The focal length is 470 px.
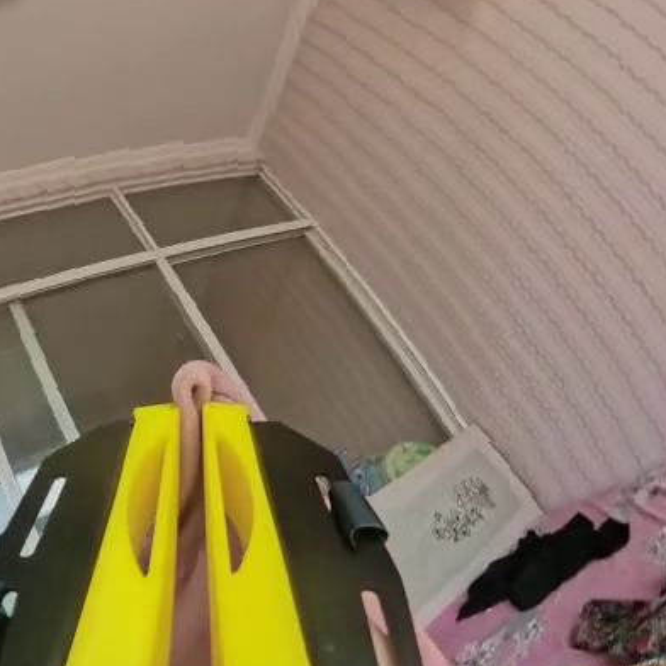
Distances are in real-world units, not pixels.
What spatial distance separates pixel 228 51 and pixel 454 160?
4.476 ft

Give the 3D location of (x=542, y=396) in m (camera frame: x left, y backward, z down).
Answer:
(-1.081, -2.377, 0.287)

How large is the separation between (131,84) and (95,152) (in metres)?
0.458

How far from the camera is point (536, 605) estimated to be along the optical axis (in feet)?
5.111

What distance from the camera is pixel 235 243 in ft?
9.056

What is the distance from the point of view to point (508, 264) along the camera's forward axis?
7.739 ft

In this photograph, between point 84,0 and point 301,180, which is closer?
point 84,0

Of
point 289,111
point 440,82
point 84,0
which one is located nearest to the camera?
point 84,0

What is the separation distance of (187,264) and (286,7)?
5.298 feet

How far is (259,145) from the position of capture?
3.228 metres

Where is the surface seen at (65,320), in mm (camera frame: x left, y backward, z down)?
(1241, -2002, -88)

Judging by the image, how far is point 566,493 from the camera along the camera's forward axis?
2.346 meters

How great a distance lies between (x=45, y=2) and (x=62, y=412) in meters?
1.865

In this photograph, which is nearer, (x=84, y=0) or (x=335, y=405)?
(x=84, y=0)

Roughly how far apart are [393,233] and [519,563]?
5.935 feet

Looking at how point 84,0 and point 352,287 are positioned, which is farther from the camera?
point 352,287

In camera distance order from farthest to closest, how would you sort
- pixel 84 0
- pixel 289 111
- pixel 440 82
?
1. pixel 289 111
2. pixel 440 82
3. pixel 84 0

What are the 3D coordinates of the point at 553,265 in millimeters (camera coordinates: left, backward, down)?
(-1047, -2211, -328)

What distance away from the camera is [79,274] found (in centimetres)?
214.6

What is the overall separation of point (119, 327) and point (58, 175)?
101.4 cm

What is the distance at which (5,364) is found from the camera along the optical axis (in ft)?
5.739

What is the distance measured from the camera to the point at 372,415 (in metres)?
2.604

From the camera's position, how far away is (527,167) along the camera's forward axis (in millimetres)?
2158
